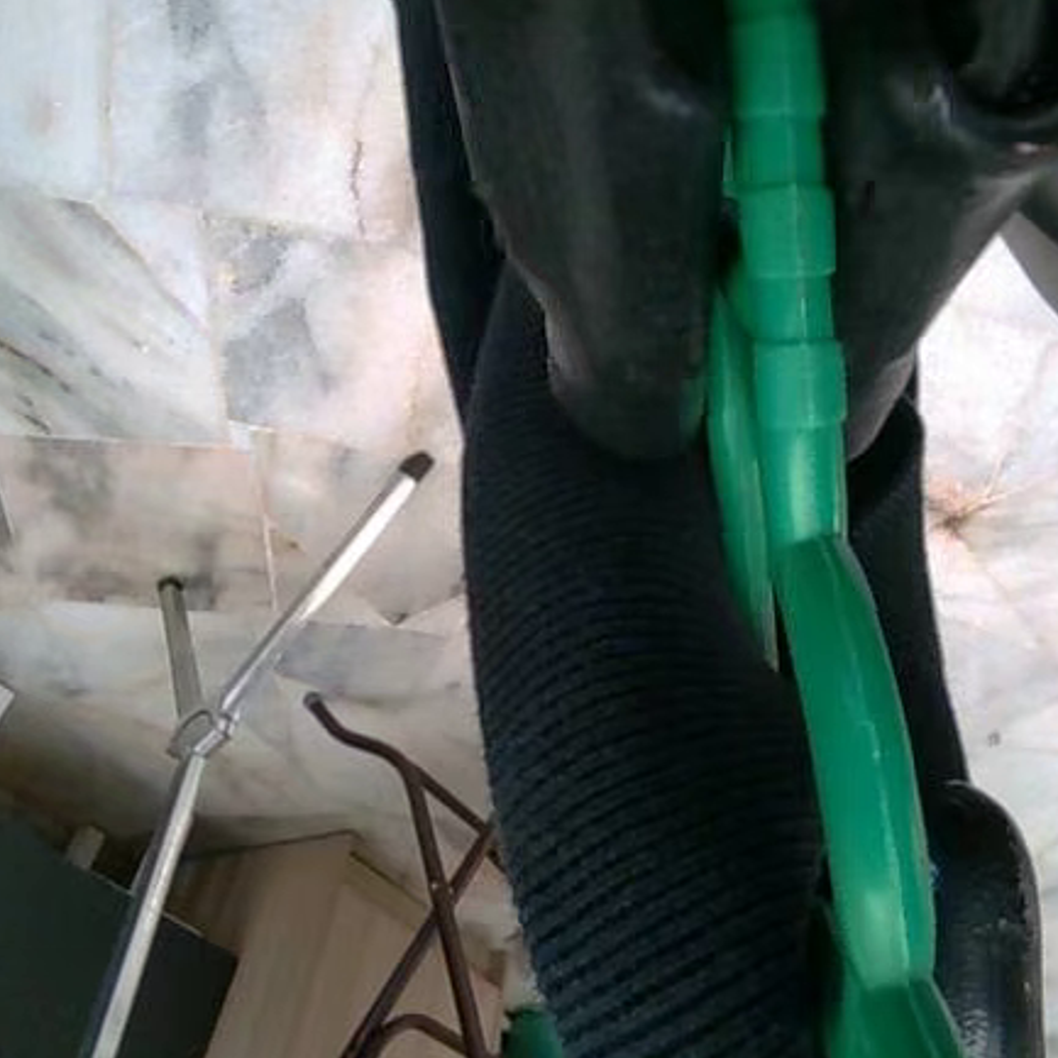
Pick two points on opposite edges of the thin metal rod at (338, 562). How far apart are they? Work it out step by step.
True size ≈ 34.8 cm
Endpoints: (221, 712), (424, 455)
Size in pixels = √((424 - 221)² + (712 - 455)²) = 328 px
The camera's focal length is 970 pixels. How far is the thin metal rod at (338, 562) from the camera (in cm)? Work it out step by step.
Depth = focal length × true size / size in pixels = 970 × 34.8 / 328 = 102.9 cm
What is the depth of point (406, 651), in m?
1.327
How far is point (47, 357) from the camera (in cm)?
102.1
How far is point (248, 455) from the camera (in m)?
1.094
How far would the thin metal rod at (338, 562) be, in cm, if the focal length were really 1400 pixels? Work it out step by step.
Depth = focal length × true size / size in pixels = 1400 × 34.8 / 328 = 148.5 cm
